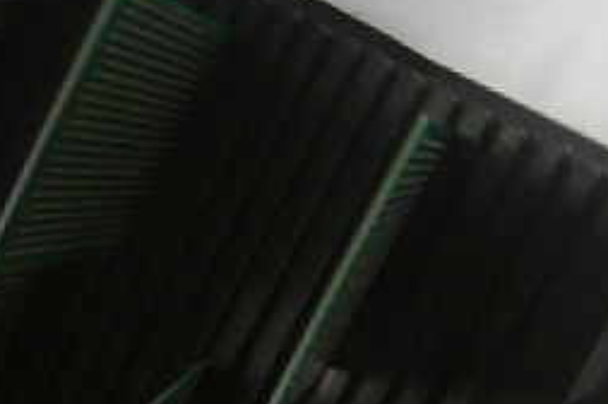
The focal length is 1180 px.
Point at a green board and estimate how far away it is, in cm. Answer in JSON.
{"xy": [147, 54], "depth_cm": 24.2}
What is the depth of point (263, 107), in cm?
27.9
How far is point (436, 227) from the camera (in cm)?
25.8
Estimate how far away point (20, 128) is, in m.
0.303
